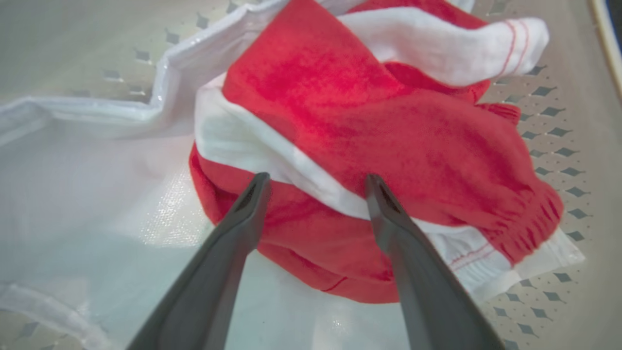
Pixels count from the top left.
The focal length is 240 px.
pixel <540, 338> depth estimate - 12.2 cm
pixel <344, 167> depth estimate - 10.5 cm
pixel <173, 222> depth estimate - 13.3 cm
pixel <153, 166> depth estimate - 11.4 cm
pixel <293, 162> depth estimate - 10.1 cm
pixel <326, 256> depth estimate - 11.6 cm
